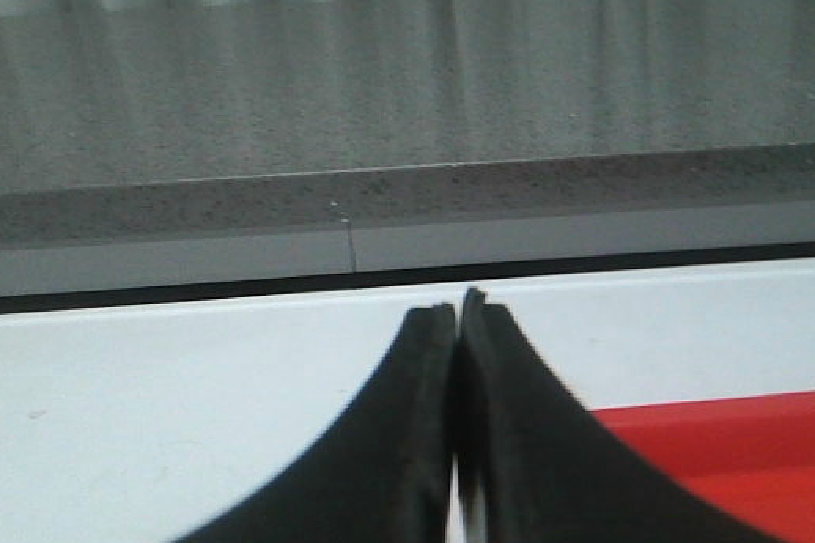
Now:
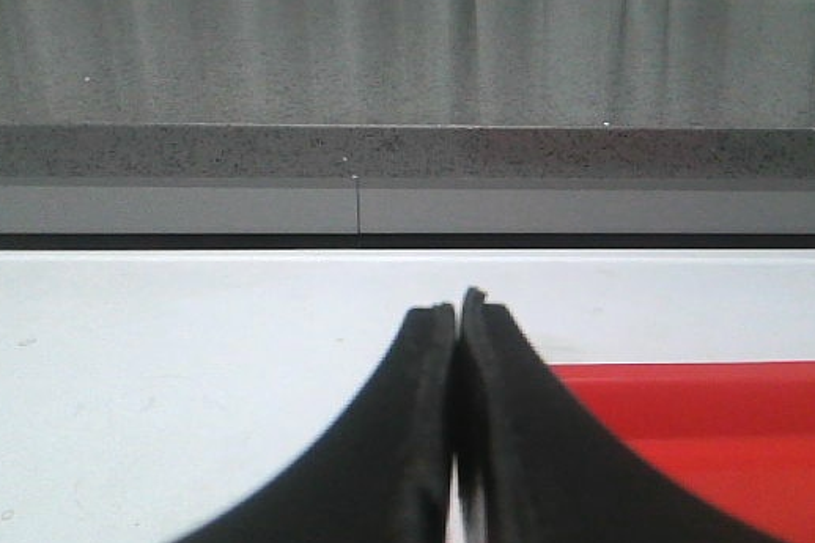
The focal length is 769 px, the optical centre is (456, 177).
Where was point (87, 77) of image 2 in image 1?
[71, 131]
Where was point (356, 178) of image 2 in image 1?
[346, 221]
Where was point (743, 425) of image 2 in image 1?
[736, 459]
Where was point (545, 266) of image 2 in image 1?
[538, 294]
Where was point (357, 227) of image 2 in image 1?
[351, 266]
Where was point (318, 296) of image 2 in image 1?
[318, 344]
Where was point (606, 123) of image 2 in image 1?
[588, 150]
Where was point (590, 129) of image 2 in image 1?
[573, 159]
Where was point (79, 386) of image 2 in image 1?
[92, 460]
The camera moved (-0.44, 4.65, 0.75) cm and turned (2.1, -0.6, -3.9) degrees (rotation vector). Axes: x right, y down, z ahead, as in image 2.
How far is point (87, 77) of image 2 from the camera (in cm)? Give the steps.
Same point in image 1: (71, 131)
Lens distortion: small
Corrected for the turn = (71, 131) rotated by (-2.1, 0.6, 3.9) degrees = (85, 134)
Disparity in y = 134 − 77 = 57 px
Pixels from centre = 134 − 177 = -43 px
Depth = (focal length × move down − pixels from centre × move ahead) / disparity = (769 × 4.65 − (-43) × 0.75) / 57 = (3575.85 − (-32.25)) / 57 = 3608.1 / 57 = 63.3 cm
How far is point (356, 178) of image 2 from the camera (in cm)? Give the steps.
Same point in image 1: (346, 221)
Lens distortion: small
Corrected for the turn = (346, 221) rotated by (-2.1, 0.6, 3.9) degrees = (350, 242)
Disparity in y = 242 − 178 = 64 px
Pixels from centre = 242 − 177 = 65 px
Depth = (focal length × move down − pixels from centre × move ahead) / disparity = (769 × 4.65 − 65 × 0.75) / 64 = (3575.85 − 48.75) / 64 = 3527.1 / 64 = 55.1 cm
